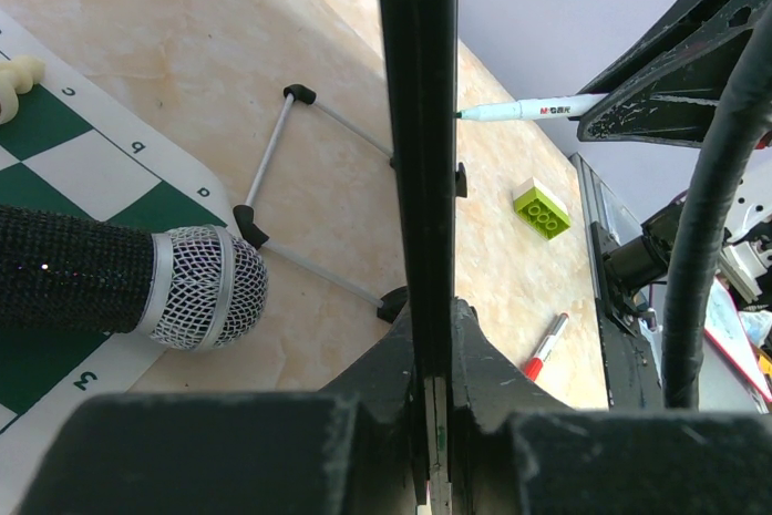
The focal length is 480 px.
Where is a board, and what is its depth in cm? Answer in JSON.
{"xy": [78, 161], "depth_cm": 21.3}
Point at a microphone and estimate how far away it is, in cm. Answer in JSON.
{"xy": [61, 271], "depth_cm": 14.9}
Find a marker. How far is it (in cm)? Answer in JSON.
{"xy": [544, 107], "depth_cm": 23.9}
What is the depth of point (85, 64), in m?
0.24
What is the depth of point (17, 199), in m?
0.19
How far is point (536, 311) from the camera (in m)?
0.46
